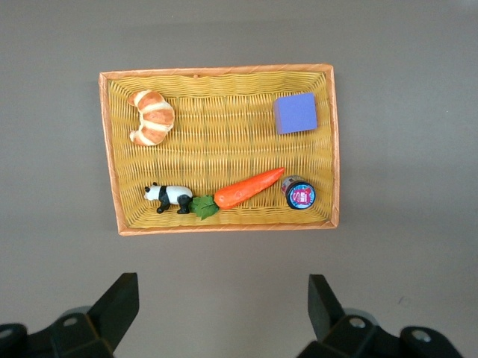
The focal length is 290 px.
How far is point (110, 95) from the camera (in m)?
0.493
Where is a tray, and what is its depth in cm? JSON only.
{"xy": [222, 141], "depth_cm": 55.2}
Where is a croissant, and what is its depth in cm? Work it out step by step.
Location: (157, 112)
Edges: (150, 90), (152, 145)
Apparent size = √((152 − 150)² + (145 − 90)²) = 55 px
Real size ≈ 9.6 cm
Depth = focal length × real size ÷ apparent size = 290 × 9.6 ÷ 55 = 50.6 cm
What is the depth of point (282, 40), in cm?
53.4
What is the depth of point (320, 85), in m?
0.498
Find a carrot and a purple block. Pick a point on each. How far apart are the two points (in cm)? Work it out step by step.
Carrot: pixel (231, 195), depth ≈ 53.0 cm
Purple block: pixel (294, 111), depth ≈ 48.2 cm
Difference in the image plane ≈ 17.8 cm
Depth difference = 53.0 − 48.2 = 4.8 cm
Total distance = √(difference in the image plane² + depth difference²) = √(17.8² + 4.8²) = 18.4 cm
